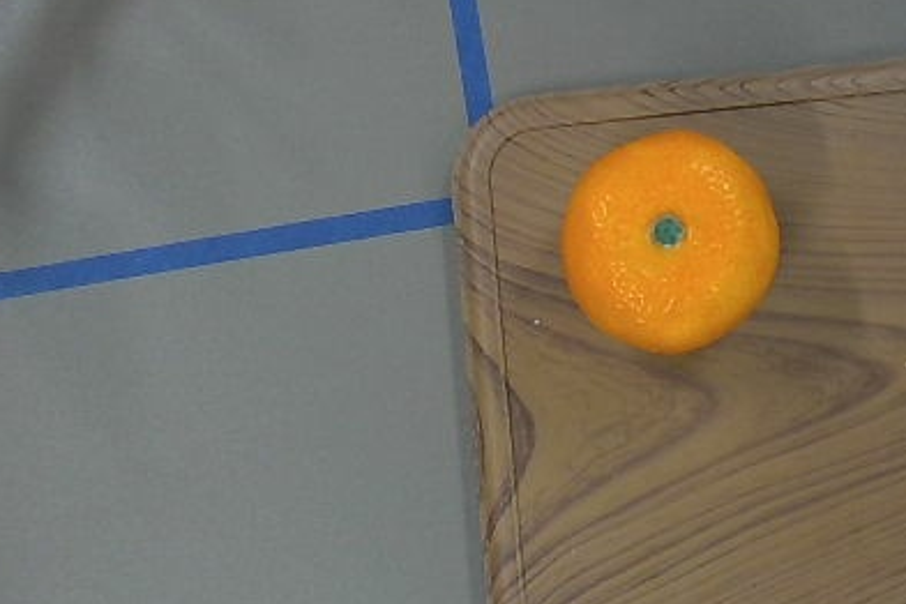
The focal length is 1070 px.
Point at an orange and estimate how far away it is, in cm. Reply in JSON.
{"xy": [669, 222], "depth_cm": 33.2}
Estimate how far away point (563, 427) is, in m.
0.38
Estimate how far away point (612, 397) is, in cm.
38.1
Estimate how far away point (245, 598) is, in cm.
38.5
